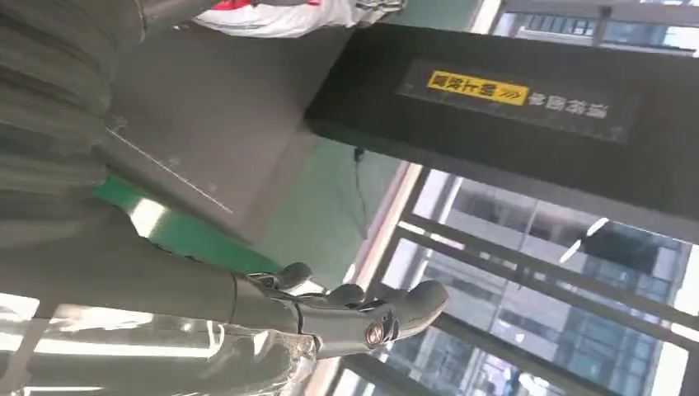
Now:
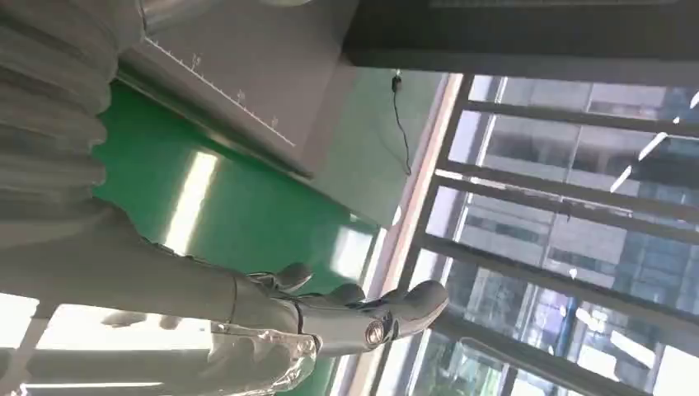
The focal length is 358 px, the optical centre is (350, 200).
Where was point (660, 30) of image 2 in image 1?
[604, 165]
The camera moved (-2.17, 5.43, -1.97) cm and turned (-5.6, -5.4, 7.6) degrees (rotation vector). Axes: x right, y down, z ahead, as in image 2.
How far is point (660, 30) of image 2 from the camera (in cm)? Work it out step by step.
Match in image 1: (604, 165)
Lens distortion: small
Without the rotation = (604, 165) rotated by (5.6, 5.4, -7.6) degrees = (654, 86)
Disparity in y = 86 - 30 = 56 px
Pixels from centre = 86 - 200 = -114 px
Depth = (focal length * move down - pixels from centre * move ahead) / disparity = (358 * 5.43 - (-114) * (-1.97)) / 56 = (1943.94 - 224.58) / 56 = 1719.36 / 56 = 30.7 cm
